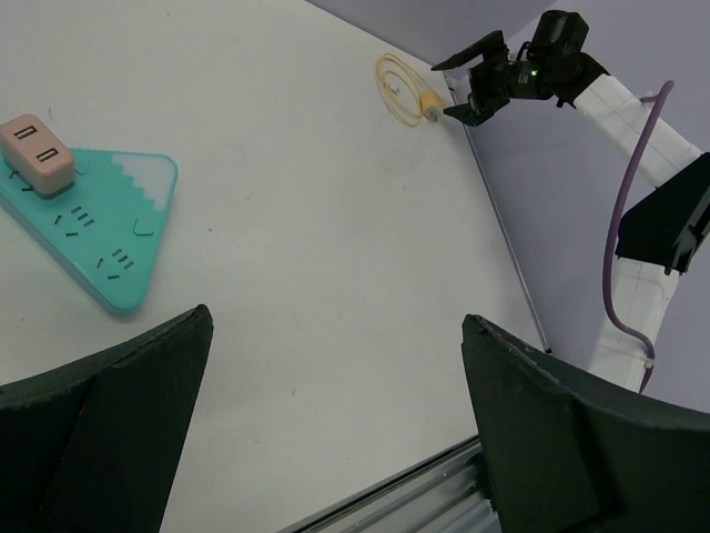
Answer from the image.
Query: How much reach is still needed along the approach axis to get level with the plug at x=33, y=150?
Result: About 15.0 centimeters.
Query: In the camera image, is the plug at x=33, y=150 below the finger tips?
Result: No.
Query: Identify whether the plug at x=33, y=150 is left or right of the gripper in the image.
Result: Left.
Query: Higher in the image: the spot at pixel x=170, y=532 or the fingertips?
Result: The fingertips.
